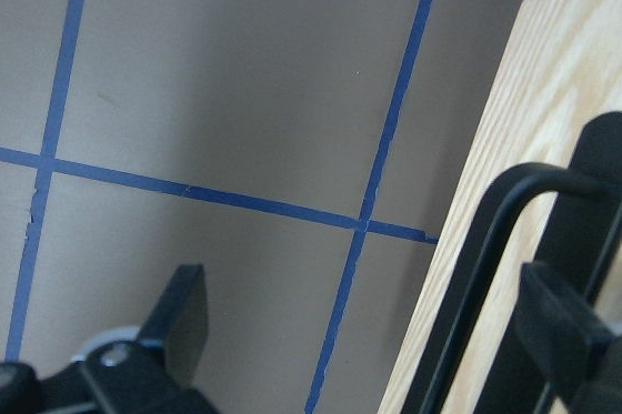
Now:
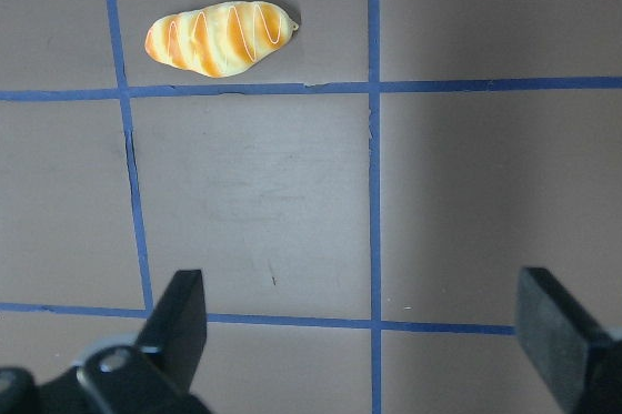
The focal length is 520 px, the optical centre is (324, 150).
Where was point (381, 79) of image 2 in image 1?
[57, 155]
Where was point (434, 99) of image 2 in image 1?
[119, 193]
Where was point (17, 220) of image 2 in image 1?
out of view
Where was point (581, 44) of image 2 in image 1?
[289, 170]
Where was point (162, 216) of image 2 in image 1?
out of view
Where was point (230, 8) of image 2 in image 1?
out of view
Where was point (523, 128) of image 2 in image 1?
[215, 245]
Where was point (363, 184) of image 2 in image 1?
[10, 277]
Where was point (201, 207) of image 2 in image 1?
out of view
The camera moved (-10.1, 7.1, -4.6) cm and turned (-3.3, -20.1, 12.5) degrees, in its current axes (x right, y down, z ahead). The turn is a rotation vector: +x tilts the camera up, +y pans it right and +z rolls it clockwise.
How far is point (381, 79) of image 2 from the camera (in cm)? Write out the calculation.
In image 1: (57, 155)
Lens distortion: small
Without the rotation = (57, 155) rotated by (3.3, 20.1, -12.5) degrees = (262, 159)
Parallax in x = 262 - 381 = -119 px
Pixels from centre = 262 - 324 = -62 px
Depth = (focal length * move right - pixels from centre * move ahead) / parallax = (520 * (-10.1) - (-62) * (-4.6)) / (-119) = (-5252 - 285.2) / (-119) = -5537.2 / (-119) = 46.5 cm
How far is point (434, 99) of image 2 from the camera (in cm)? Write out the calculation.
In image 1: (119, 193)
Lens distortion: small
Without the rotation = (119, 193) rotated by (3.3, 20.1, -12.5) degrees = (320, 182)
Parallax in x = 320 - 434 = -114 px
Pixels from centre = 320 - 324 = -4 px
Depth = (focal length * move right - pixels from centre * move ahead) / parallax = (520 * (-10.1) - (-4) * (-4.6)) / (-114) = (-5252 - 18.4) / (-114) = -5270.4 / (-114) = 46.2 cm
